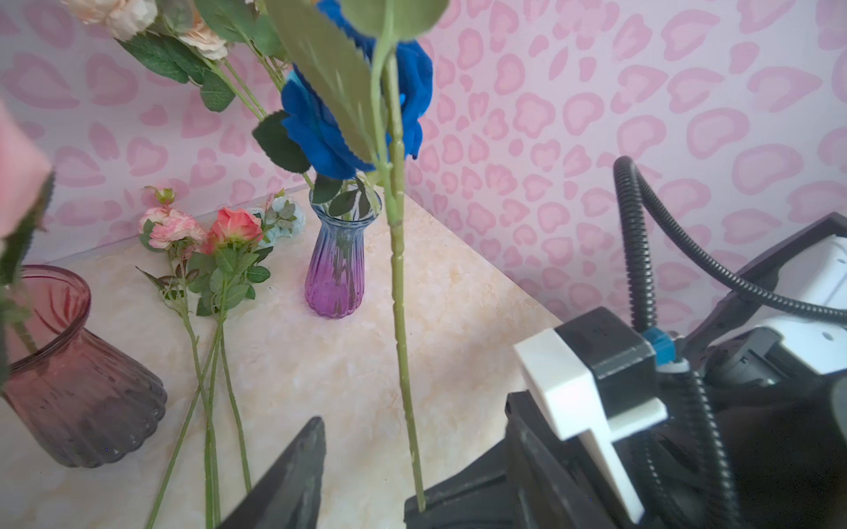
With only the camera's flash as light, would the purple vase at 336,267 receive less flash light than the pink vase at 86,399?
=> yes
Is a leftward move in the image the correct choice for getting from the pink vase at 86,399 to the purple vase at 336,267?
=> no
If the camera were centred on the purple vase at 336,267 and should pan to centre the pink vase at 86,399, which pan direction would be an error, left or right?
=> right
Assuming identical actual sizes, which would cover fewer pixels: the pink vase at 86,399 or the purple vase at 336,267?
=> the purple vase
